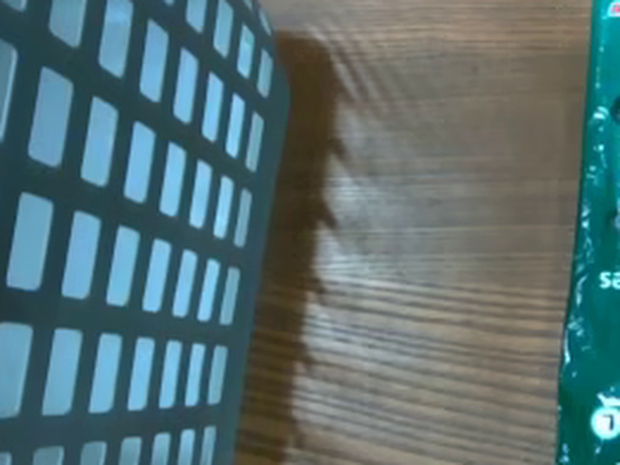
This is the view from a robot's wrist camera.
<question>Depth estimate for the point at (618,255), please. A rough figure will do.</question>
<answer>332 mm.</answer>
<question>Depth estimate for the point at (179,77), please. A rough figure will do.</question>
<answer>306 mm.</answer>
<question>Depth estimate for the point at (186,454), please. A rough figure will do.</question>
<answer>336 mm.</answer>
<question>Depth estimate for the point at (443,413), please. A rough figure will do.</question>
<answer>364 mm.</answer>
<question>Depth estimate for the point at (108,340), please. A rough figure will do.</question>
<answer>272 mm.</answer>
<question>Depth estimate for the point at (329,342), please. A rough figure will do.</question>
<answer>397 mm.</answer>
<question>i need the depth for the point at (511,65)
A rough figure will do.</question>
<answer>387 mm.</answer>
